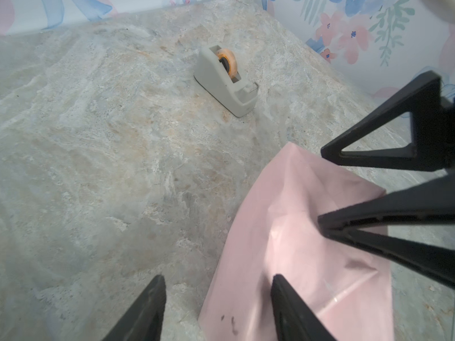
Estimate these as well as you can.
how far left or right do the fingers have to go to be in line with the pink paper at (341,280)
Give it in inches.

right by 2.7in

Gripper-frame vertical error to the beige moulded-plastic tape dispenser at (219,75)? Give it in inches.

up by 3.3in

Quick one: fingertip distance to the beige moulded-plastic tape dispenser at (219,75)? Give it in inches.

roughly 11.6in

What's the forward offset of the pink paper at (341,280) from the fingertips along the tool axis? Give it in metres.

roughly 0.007m

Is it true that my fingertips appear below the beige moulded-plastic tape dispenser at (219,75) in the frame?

yes

